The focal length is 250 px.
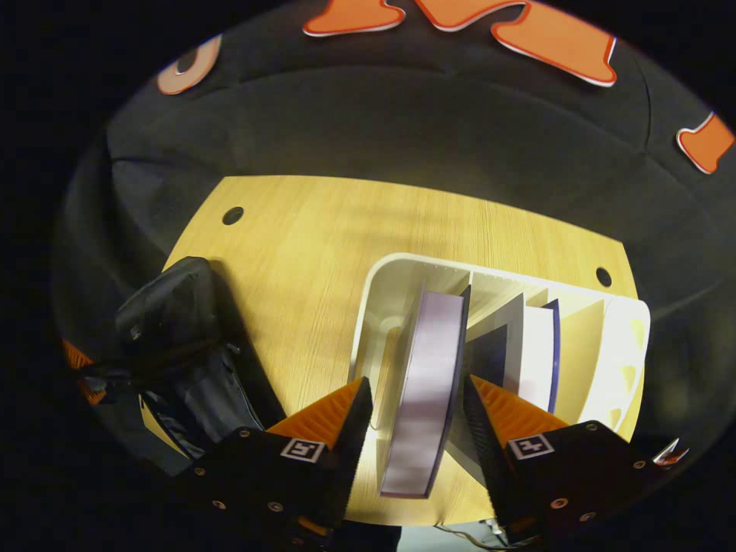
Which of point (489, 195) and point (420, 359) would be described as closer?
point (420, 359)

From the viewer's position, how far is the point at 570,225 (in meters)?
0.40

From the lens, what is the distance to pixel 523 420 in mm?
72

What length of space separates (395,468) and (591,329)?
255 mm

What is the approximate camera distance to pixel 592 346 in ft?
0.56

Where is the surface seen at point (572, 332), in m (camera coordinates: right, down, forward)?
(0.233, 0.074, 0.204)

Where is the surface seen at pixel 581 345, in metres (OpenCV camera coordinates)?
(0.233, 0.089, 0.186)

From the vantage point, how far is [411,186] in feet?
1.56

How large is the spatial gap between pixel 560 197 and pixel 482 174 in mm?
166

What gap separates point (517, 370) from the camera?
120mm

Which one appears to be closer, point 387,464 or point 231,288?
point 387,464

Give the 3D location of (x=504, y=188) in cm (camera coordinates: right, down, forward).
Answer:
(25.2, -19.4, 39.0)

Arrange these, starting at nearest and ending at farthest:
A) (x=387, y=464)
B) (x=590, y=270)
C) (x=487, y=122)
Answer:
(x=387, y=464)
(x=487, y=122)
(x=590, y=270)

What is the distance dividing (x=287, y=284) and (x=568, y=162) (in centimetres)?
51.6

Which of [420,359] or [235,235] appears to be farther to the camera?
[235,235]

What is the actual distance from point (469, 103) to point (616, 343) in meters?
0.41

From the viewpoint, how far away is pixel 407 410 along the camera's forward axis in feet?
0.37

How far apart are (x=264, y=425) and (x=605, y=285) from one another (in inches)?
26.99

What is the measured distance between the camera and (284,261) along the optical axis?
1.326 feet

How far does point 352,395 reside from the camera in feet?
0.41

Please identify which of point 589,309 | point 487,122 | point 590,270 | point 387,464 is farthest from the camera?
point 590,270

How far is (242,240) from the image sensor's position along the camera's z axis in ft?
1.43

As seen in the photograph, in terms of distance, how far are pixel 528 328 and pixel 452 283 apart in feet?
0.29
